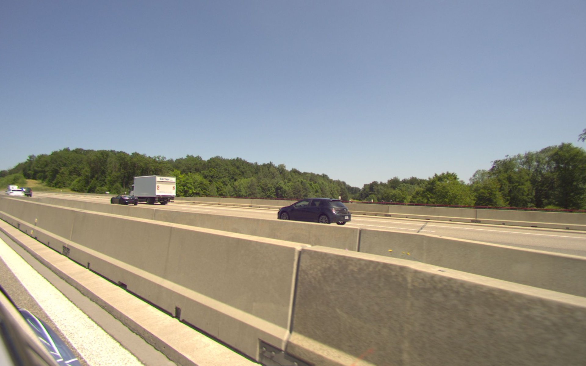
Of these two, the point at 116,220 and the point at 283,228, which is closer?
the point at 116,220

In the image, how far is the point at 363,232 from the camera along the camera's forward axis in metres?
13.7

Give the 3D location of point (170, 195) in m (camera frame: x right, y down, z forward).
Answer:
(-13.70, 1.47, 35.24)

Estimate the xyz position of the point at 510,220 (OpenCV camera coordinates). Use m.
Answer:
(13.69, 2.31, 18.81)

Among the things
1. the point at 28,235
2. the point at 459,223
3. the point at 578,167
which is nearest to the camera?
the point at 28,235

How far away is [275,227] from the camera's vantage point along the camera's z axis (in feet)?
48.4

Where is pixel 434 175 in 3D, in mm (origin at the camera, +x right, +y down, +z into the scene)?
(30453, -1315, 63501)

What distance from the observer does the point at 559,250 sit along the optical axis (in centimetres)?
1016

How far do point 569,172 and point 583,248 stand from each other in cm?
8501

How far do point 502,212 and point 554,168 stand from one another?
76032 millimetres

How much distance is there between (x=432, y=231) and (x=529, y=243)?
4220 millimetres

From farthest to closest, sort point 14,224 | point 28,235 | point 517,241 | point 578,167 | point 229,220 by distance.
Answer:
1. point 578,167
2. point 229,220
3. point 517,241
4. point 14,224
5. point 28,235

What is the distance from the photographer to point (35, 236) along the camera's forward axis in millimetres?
8061

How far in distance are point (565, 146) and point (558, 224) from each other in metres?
75.4

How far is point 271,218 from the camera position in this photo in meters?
20.2

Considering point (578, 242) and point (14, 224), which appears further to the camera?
point (578, 242)

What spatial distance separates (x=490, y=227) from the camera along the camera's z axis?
61.3ft

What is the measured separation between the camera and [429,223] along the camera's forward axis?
21.0 meters

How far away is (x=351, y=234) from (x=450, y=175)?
55.4 meters

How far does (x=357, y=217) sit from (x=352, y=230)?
1105 mm

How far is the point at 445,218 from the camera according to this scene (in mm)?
21179

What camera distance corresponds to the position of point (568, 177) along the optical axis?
70.1 meters

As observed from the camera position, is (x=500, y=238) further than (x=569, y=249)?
Yes
